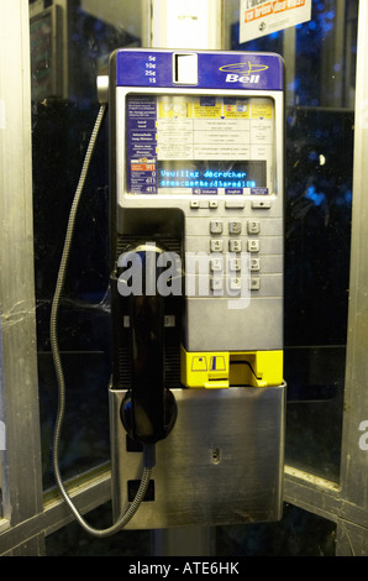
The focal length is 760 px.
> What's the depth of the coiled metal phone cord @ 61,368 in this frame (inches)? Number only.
38.5
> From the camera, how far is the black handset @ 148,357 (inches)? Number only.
32.4
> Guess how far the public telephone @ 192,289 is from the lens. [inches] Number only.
32.6
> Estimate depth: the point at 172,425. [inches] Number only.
33.7
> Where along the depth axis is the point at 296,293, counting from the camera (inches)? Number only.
44.8
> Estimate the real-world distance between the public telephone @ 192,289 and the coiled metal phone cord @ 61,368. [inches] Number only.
9.6
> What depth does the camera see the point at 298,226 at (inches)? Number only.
44.1
